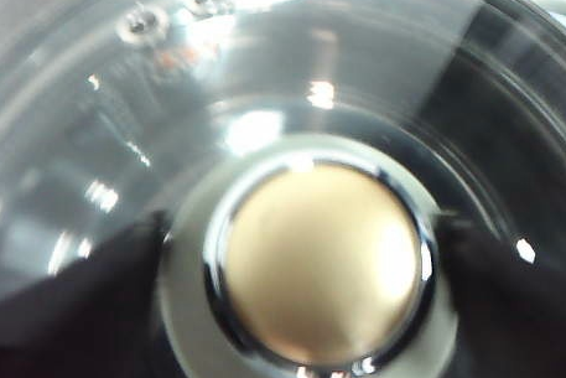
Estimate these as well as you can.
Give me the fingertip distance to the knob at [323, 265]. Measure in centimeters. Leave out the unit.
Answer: 2.4
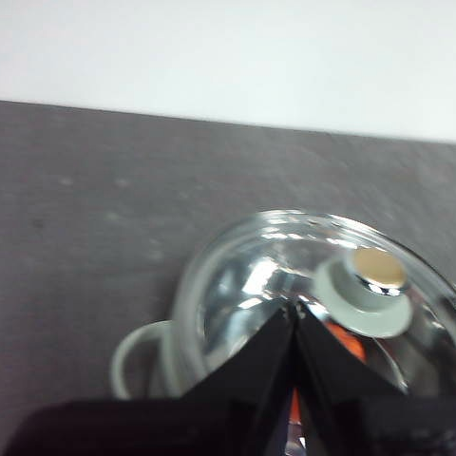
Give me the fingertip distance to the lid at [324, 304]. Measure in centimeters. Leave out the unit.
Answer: 14.8
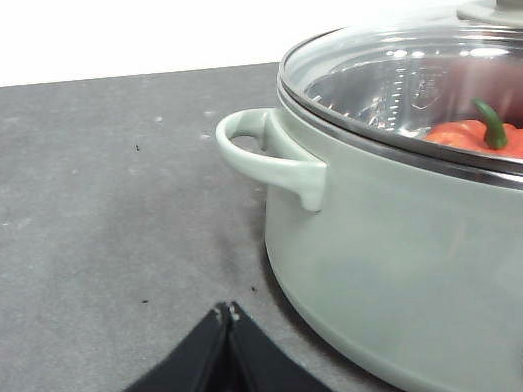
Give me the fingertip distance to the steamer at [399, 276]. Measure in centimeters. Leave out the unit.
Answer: 9.0
